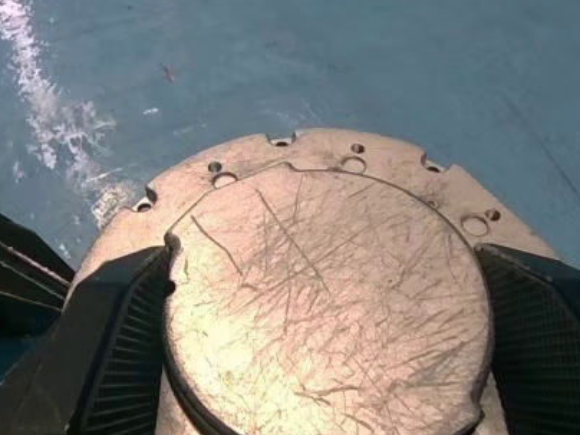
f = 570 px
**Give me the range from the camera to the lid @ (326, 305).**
9.5 cm.

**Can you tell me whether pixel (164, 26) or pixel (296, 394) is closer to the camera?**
Pixel (296, 394).

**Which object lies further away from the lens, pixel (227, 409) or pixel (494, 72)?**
Pixel (494, 72).

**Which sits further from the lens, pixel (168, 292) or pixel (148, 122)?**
Pixel (148, 122).

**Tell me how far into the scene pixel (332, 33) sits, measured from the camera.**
22.0 cm.

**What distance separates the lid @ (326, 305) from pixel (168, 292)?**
2.7 cm.

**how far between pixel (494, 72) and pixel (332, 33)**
6.2 cm.

